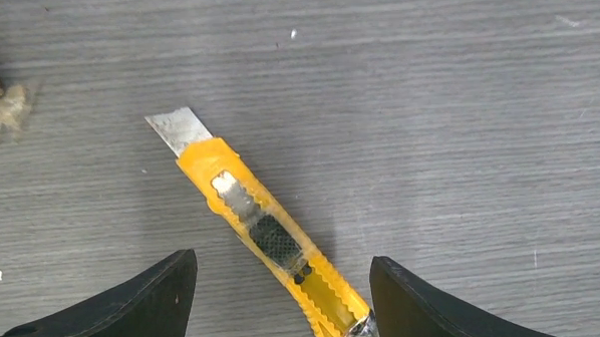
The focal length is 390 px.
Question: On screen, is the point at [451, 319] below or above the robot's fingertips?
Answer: below

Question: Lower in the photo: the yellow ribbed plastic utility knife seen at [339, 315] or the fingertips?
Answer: the yellow ribbed plastic utility knife seen at [339, 315]

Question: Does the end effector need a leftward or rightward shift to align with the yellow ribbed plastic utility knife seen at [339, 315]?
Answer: right

